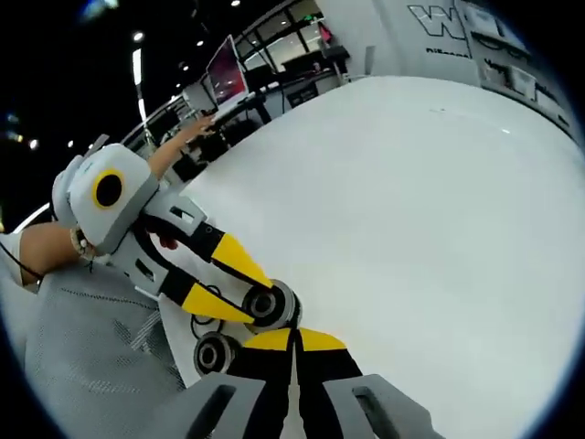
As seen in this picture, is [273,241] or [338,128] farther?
[338,128]

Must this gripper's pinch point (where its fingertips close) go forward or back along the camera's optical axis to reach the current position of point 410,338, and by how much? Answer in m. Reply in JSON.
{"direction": "back", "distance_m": 0.036}

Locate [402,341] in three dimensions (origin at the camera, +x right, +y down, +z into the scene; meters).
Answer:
(0.065, 0.066, 0.090)

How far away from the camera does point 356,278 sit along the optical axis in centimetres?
13.2

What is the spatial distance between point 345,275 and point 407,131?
254 mm

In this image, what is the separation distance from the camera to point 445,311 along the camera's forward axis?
88mm

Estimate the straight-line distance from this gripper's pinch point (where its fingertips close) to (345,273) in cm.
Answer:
4.8

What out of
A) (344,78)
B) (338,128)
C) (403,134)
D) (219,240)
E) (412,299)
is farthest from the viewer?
(344,78)

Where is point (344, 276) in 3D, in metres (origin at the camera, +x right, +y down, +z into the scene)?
(0.036, 0.032, 0.136)

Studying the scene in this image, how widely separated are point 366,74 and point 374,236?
223.1 centimetres

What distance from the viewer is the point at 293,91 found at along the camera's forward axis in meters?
1.633

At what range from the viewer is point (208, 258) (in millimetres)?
128

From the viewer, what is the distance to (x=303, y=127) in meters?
0.391

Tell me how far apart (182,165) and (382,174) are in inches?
157.67

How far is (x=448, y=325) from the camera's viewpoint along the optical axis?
0.081 m

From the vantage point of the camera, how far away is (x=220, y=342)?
0.384ft

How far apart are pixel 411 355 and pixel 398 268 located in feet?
0.204

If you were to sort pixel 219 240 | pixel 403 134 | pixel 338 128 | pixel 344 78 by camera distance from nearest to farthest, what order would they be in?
pixel 219 240 < pixel 403 134 < pixel 338 128 < pixel 344 78

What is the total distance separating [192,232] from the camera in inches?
5.06

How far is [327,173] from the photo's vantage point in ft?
0.752

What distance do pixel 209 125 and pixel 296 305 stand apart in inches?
21.28

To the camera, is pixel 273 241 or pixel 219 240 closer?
pixel 219 240

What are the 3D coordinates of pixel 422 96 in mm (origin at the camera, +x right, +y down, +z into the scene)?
(335, -358, 326)

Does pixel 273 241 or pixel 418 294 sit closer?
pixel 418 294

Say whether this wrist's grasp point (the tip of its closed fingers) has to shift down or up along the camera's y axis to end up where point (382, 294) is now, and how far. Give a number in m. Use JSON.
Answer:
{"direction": "up", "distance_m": 0.020}

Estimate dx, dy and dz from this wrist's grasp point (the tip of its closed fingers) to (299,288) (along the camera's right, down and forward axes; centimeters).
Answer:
(-0.1, -1.9, 1.9)

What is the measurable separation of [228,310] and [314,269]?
0.073m
